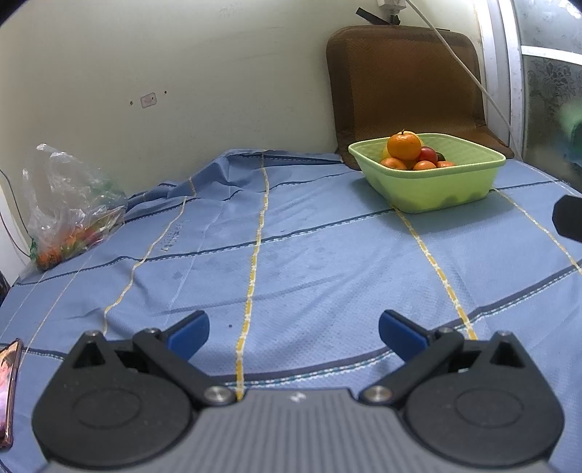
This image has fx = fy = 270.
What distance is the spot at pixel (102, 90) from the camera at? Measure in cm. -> ~37.6 centimeters
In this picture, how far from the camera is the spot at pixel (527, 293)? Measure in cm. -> ~15.7 centimeters
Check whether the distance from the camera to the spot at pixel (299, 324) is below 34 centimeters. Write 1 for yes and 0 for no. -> 1
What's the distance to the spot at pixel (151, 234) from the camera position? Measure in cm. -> ~37.6 centimeters
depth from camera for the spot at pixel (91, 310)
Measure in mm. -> ~235 millimeters
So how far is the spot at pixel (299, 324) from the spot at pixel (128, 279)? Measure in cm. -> ~22.4 centimeters
